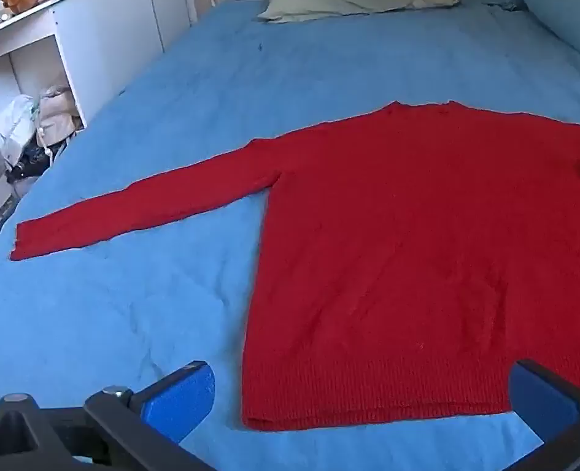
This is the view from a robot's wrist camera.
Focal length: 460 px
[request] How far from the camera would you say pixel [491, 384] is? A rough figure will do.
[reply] Roughly 32 cm
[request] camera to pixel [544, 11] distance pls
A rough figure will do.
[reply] Roughly 101 cm
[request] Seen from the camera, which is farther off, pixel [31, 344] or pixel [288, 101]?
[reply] Pixel [288, 101]
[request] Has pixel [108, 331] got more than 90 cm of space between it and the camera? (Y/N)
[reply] N
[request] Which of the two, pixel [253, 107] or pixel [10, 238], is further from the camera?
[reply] Pixel [253, 107]
